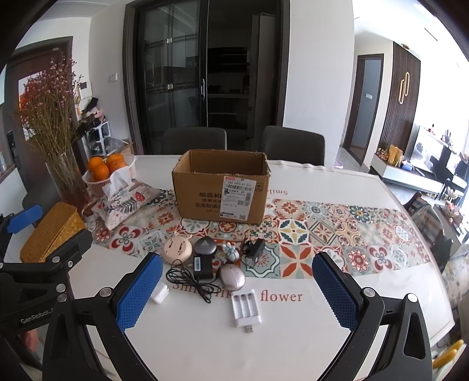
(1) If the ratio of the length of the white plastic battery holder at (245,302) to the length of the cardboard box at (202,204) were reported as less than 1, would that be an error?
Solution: no
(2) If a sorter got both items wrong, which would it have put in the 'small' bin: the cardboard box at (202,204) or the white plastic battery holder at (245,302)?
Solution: the cardboard box
